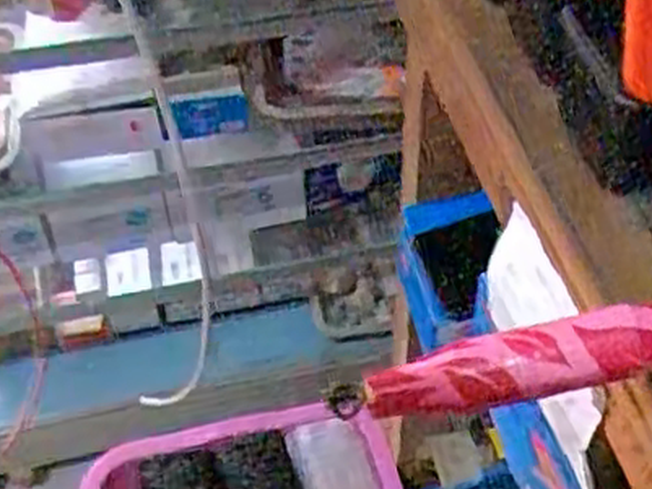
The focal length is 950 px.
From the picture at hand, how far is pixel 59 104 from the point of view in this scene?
1.257m

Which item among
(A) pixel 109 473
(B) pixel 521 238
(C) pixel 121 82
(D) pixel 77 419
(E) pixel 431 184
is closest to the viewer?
(B) pixel 521 238

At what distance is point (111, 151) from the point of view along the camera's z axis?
130.8 centimetres

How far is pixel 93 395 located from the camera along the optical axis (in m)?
1.557

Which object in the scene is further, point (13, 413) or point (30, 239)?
point (13, 413)

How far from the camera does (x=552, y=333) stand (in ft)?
1.005

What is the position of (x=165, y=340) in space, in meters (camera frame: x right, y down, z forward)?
(-0.253, 0.151, 1.533)

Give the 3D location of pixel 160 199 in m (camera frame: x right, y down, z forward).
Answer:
(-0.229, -0.064, 1.340)

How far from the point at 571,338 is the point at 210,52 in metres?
0.907

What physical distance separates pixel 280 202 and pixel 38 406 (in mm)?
519

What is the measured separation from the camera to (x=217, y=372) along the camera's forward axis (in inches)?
63.15

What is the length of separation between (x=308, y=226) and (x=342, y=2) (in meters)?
0.473

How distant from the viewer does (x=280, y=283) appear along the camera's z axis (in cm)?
153.2

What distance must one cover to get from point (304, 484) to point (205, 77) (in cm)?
53.3

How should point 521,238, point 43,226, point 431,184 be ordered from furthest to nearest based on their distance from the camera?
1. point 43,226
2. point 431,184
3. point 521,238

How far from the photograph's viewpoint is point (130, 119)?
4.089 ft

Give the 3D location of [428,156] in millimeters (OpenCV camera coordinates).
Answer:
(77, -66, 711)

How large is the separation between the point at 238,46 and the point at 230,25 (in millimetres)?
70

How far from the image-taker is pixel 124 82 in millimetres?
1195

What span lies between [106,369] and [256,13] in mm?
725

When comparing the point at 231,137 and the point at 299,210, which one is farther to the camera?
the point at 299,210

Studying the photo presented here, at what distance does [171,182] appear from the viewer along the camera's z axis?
50.96 inches

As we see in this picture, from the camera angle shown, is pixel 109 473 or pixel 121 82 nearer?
pixel 109 473
